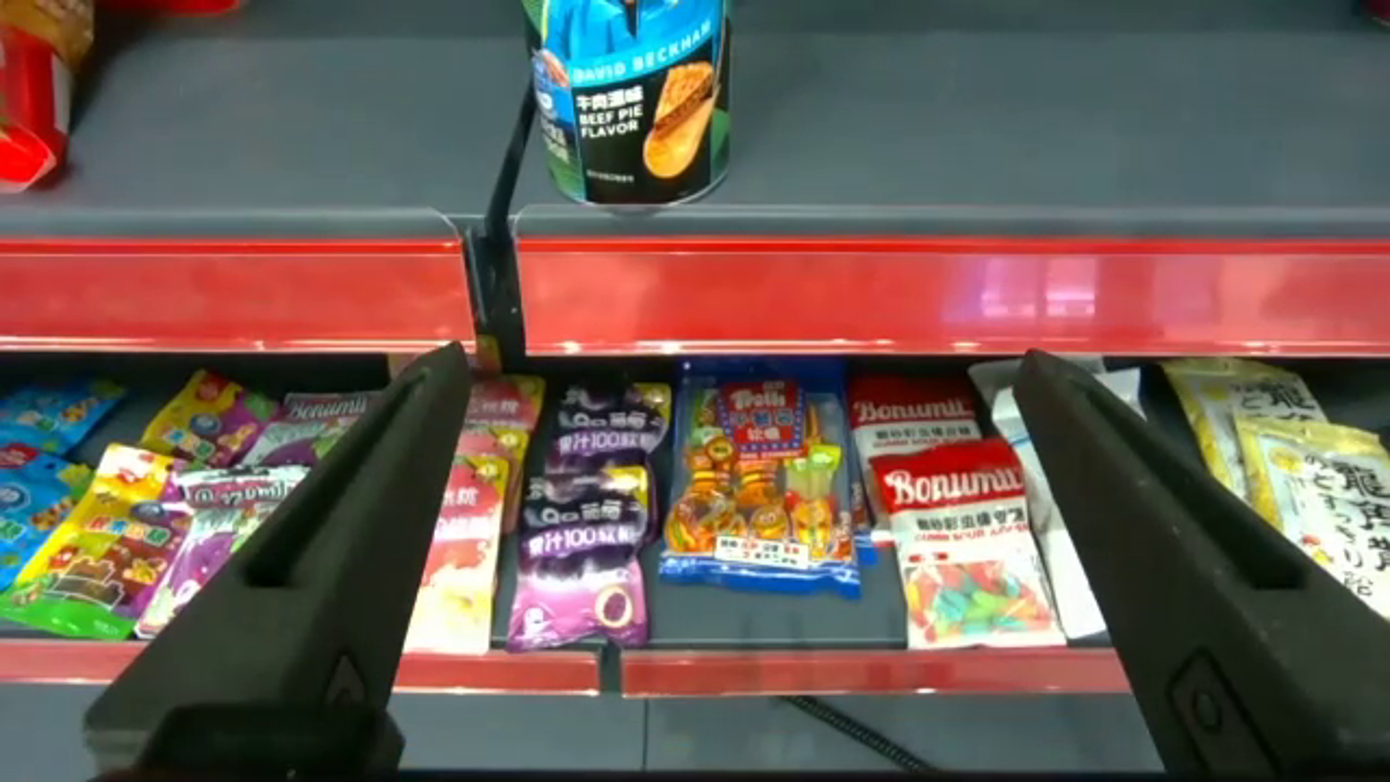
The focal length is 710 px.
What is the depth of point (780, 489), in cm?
60.8
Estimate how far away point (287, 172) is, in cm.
25.7
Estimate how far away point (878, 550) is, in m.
0.60
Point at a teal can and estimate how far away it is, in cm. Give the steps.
Position in the image: (630, 98)
Endpoints: (537, 102), (726, 102)
Apparent size = 726 − 537 = 189 px
True size ≈ 5.9 cm
Distance = focal length × true size / apparent size = 710 × 5.9 / 189 = 22.2 cm
